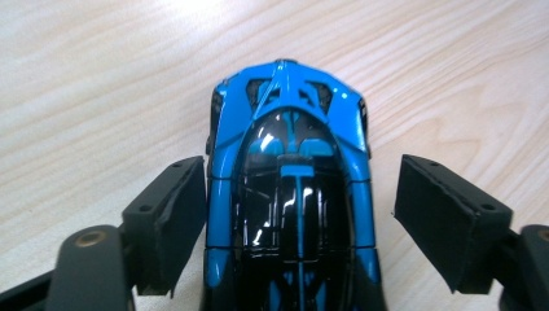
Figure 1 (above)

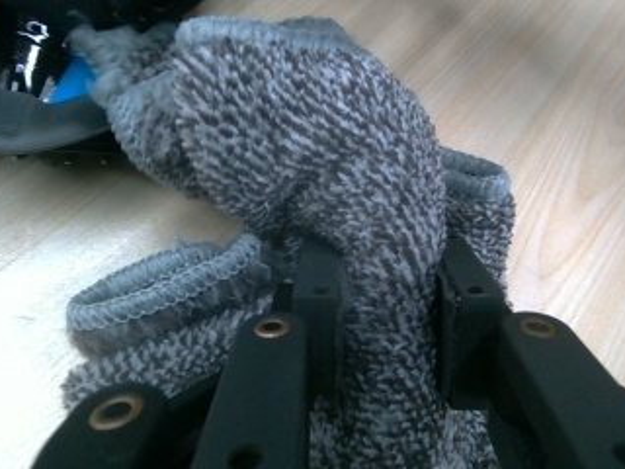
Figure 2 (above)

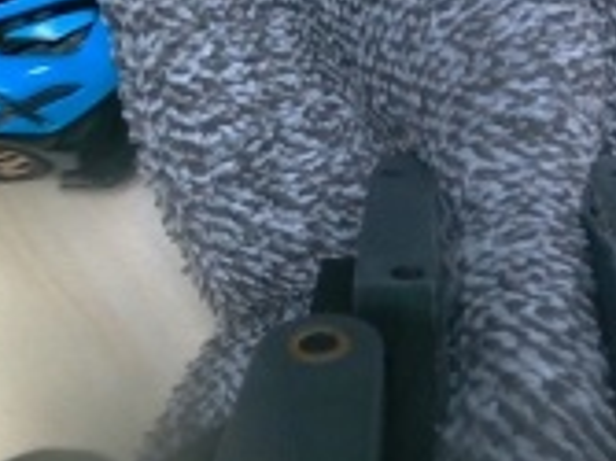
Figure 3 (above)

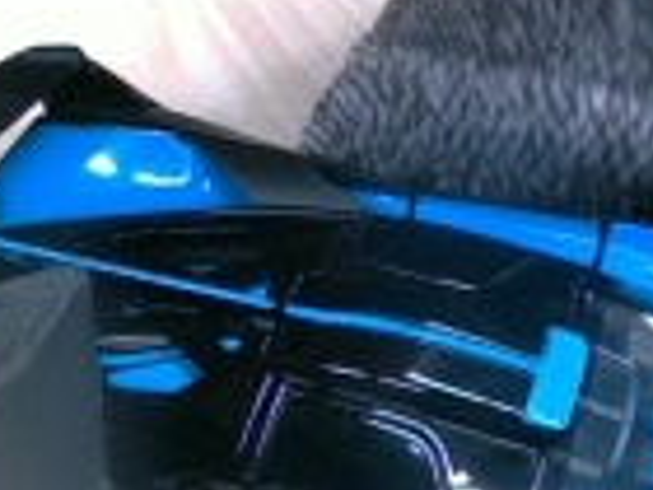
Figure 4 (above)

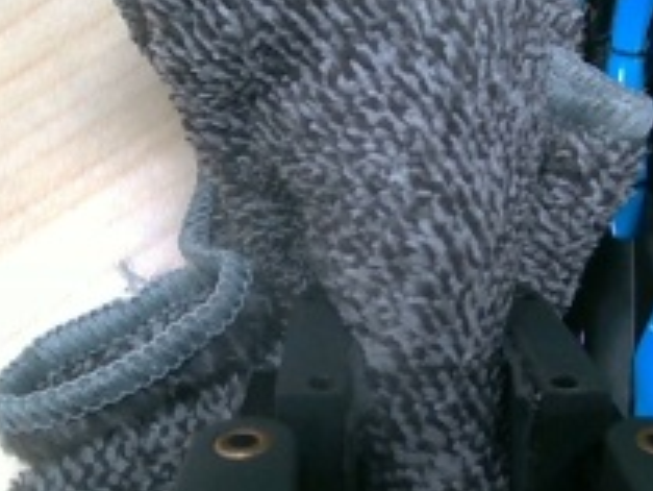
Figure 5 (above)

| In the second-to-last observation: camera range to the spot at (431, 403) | 3.8 inches |
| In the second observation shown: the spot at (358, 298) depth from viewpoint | 2.9 inches |
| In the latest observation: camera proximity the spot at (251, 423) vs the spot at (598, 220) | the spot at (251, 423) |
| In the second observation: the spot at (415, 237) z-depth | 2.9 inches |
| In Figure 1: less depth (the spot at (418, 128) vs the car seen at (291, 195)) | the car seen at (291, 195) |
